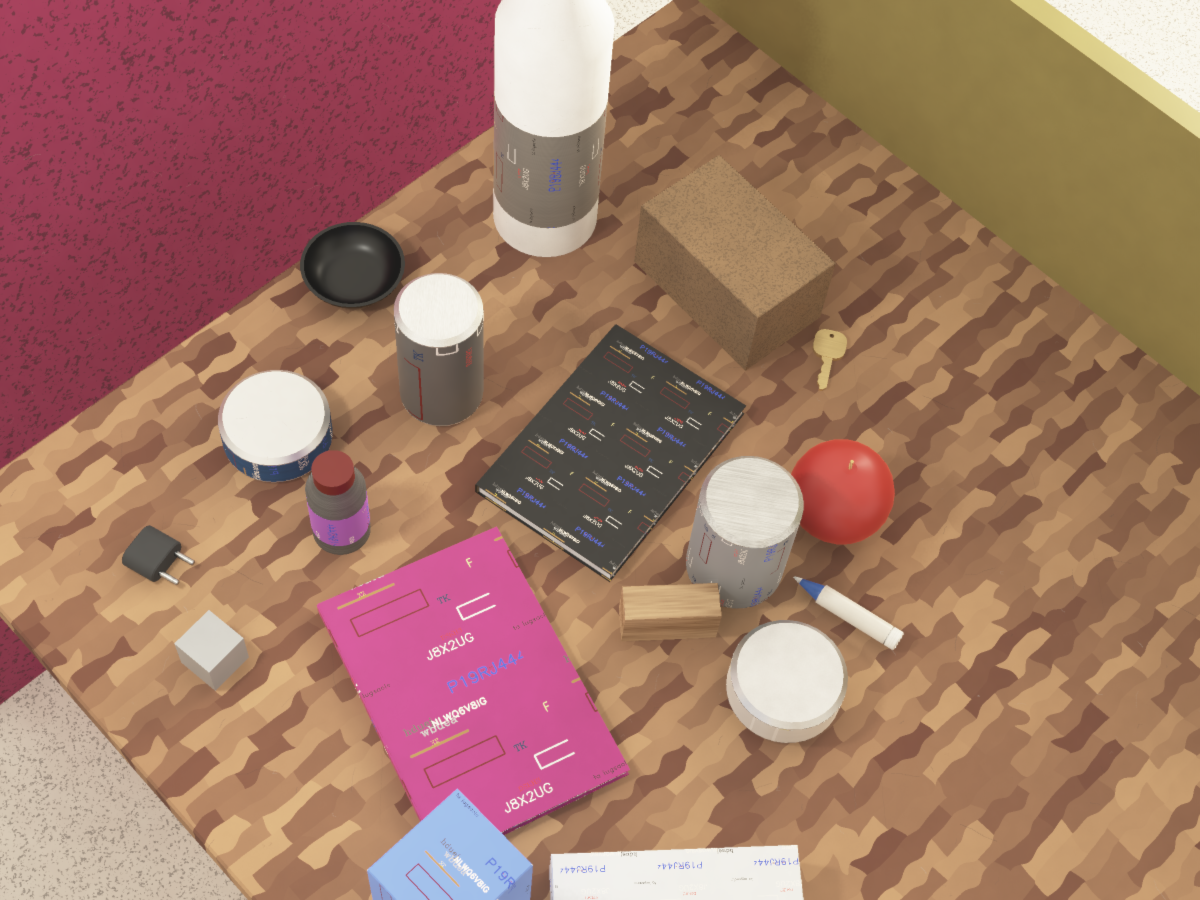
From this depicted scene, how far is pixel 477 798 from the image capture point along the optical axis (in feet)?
4.110

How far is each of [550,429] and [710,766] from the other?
294 mm

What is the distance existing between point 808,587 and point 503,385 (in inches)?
11.56

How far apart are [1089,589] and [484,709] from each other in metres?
0.473

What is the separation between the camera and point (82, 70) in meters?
1.475

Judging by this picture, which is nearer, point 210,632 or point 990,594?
point 210,632

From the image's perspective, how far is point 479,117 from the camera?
1.991m

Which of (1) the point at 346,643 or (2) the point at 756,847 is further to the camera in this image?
(1) the point at 346,643

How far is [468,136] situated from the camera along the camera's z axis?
2.002 metres

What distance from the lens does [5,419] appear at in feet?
5.656

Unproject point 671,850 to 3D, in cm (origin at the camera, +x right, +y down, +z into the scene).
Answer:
(4.9, 27.2, 121.6)

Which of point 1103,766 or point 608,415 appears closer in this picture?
point 1103,766

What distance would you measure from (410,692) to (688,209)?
1.462 ft

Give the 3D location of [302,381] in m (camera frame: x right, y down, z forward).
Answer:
(-0.230, -0.053, 1.385)

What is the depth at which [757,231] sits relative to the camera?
1.428 m

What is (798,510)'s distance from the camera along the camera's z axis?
1.268m

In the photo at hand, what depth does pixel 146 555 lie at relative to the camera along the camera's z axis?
1322 mm
